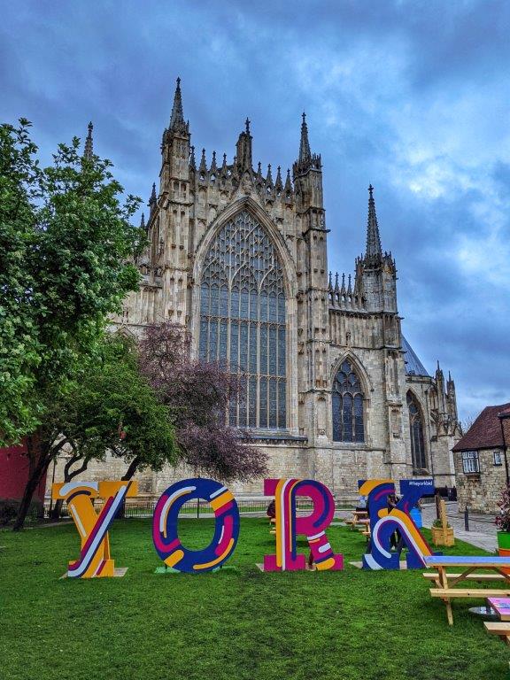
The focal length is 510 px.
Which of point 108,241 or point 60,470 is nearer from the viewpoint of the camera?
point 108,241

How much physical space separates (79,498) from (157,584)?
2413mm

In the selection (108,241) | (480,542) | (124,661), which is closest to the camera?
(124,661)

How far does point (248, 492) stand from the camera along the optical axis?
3025cm

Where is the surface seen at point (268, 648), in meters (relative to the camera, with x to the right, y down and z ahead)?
(0.17, 3.84, 6.34)

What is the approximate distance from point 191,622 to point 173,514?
2942 millimetres

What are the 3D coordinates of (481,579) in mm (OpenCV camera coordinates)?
(3816, 4040, 8594)

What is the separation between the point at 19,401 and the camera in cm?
816

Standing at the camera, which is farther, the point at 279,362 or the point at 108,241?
the point at 279,362

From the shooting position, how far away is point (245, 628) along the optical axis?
7133mm

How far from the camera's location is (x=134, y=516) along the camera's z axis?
2358cm

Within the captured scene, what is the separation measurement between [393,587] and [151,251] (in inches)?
1158

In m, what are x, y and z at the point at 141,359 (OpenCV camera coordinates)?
(-5.32, 0.93, 23.84)

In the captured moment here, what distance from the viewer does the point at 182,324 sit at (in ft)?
99.7

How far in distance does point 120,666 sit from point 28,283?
5.97 metres

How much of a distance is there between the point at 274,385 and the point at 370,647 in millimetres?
26991

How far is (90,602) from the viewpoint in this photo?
8.36 metres

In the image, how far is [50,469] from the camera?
87.9ft

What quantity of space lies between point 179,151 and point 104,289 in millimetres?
25976

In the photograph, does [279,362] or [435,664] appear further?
[279,362]

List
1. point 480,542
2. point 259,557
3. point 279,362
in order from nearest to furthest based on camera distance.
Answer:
1. point 259,557
2. point 480,542
3. point 279,362

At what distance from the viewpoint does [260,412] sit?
32656mm

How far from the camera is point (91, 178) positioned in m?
11.4
